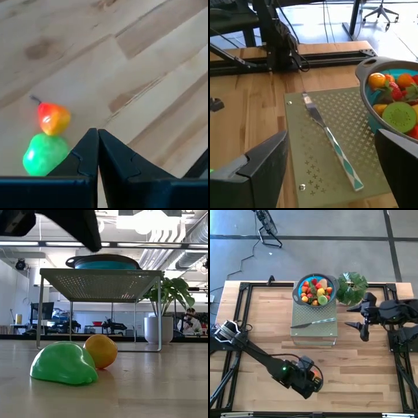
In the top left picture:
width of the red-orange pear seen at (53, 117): 0.032 m
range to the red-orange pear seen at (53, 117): 0.182 m
